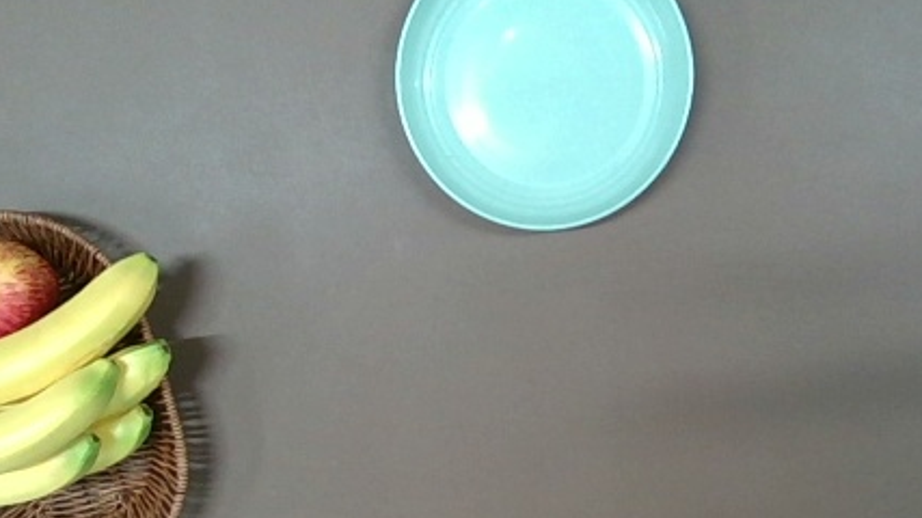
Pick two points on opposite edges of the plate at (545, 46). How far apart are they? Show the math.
Physical span: about 19.8 cm
Opposite edges: (396, 75), (692, 75)
Span in the image = 692 - 396 = 296 px
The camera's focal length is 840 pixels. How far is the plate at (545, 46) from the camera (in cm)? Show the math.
Distance = focal length * physical span / span in the image = 840 * 19.8 / 296 = 56.2 cm
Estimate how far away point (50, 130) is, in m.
0.592
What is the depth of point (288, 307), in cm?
61.3
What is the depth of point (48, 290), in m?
0.563
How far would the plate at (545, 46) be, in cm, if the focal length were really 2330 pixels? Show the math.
Distance = focal length * physical span / span in the image = 2330 * 19.8 / 296 = 155.9 cm
